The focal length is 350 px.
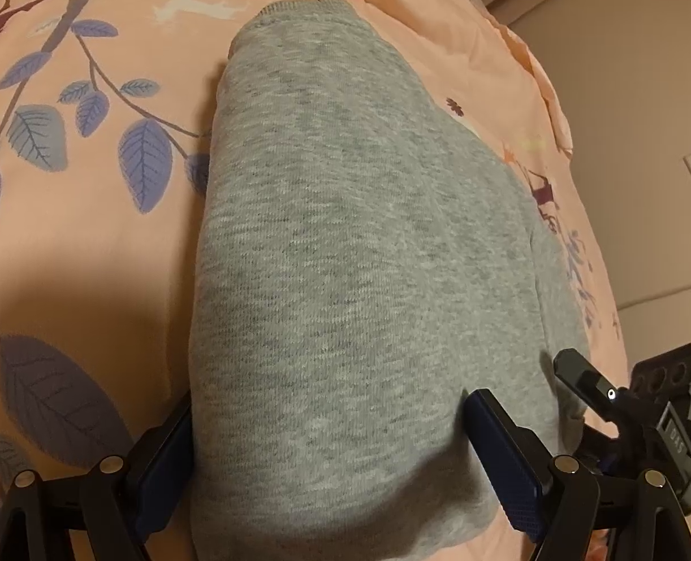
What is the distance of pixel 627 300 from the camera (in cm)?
83.9

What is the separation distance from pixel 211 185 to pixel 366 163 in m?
0.052

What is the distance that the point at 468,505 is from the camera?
0.340 ft

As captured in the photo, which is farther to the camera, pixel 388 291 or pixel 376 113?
pixel 376 113

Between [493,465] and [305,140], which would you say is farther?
[305,140]

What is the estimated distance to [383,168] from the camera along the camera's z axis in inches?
4.63

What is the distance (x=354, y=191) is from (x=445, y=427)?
81mm

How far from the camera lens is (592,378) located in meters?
0.151

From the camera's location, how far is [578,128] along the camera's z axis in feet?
3.120

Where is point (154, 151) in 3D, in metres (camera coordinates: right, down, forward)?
(-0.079, -0.055, 0.123)

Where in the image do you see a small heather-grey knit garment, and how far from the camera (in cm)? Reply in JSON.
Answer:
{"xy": [345, 261], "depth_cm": 9.8}

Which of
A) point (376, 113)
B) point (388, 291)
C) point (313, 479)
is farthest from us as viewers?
point (376, 113)

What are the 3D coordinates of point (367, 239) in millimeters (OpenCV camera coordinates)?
(7, -12, 104)

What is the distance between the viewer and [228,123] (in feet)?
0.343

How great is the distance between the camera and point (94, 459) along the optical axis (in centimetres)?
7.5

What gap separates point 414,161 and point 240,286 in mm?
85

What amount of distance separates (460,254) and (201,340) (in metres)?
0.102

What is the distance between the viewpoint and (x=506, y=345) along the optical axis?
0.480ft
